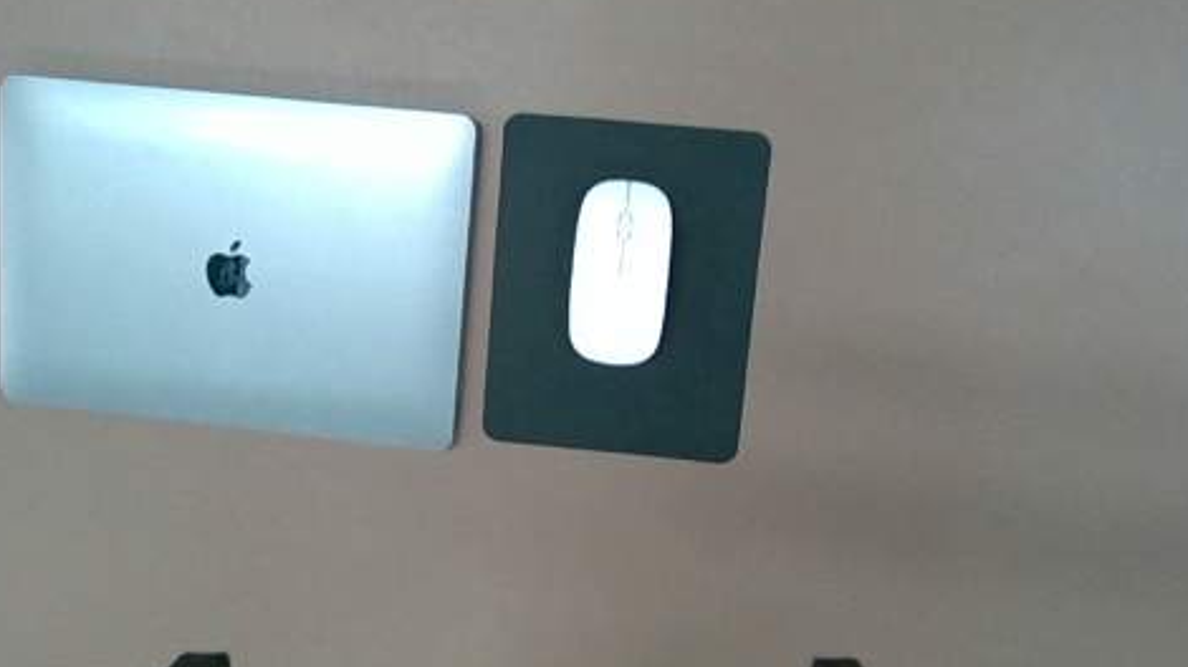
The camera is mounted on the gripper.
Would a sleeve tailored to the white mouse at <628, 226> be too loose on the laptop at <223, 258>?
A. no B. yes
A.
Is it false or true that the white mouse at <628, 226> lies on the side of the laptop at <223, 258> opposite the right?
A. true B. false
B.
Suppose the image is mirrored so that its left and right trade places. Is the laptop at <223, 258> then on the right or left side?
A. left B. right
B.
Along a one-metre shelf, which could you line up fewer of, end to end: the white mouse at <628, 226> or the laptop at <223, 258>?
A. the white mouse B. the laptop
B.
